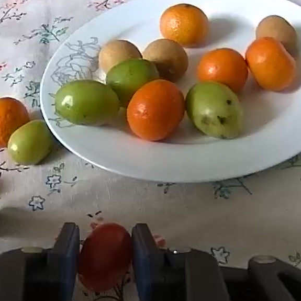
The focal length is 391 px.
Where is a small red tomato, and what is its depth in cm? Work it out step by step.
Location: (105, 256)
Edges: (95, 292), (115, 223)
Span in pixels = sqrt((115 - 95)^2 + (292 - 223)^2) = 72 px
True span: about 2.6 cm
Depth = focal length * true span / span in pixels = 391 * 2.6 / 72 = 14.1 cm
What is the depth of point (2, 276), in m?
0.082
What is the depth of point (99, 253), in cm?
13.0
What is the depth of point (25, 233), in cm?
20.0
